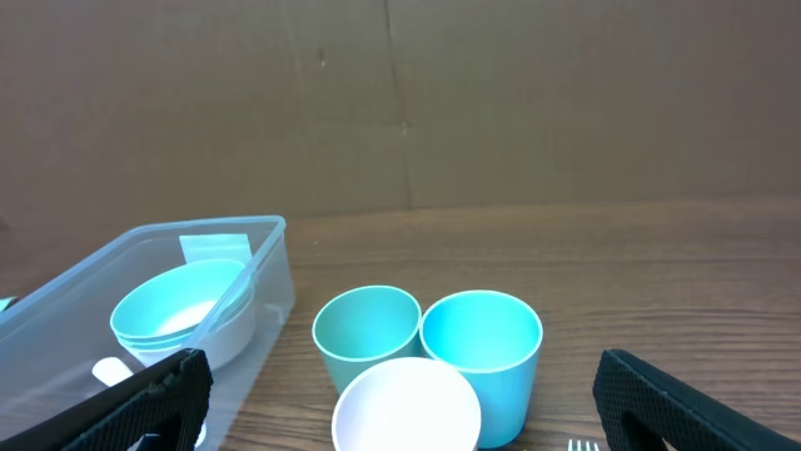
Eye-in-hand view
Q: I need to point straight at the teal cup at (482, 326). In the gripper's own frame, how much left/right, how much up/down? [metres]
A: In the gripper frame, pointing the fingers straight at the teal cup at (482, 326) calls for a shift of 0.061 m right and 0.119 m down.
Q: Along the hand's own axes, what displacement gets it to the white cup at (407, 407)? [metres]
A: The hand-frame displacement from the fingertips to the white cup at (407, 407) is 0.005 m right, 0.113 m down and 0.089 m forward.
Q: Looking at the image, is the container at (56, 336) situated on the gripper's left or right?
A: I'm going with left.
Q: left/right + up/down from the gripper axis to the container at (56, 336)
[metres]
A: Move the gripper 0.295 m left and 0.161 m down.
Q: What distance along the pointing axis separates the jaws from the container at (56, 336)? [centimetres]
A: Roughly 20.1 cm ahead of the tips.
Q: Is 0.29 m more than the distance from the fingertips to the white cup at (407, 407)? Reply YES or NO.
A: YES.
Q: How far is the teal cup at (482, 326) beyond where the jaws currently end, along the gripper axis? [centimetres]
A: 16.6 cm.
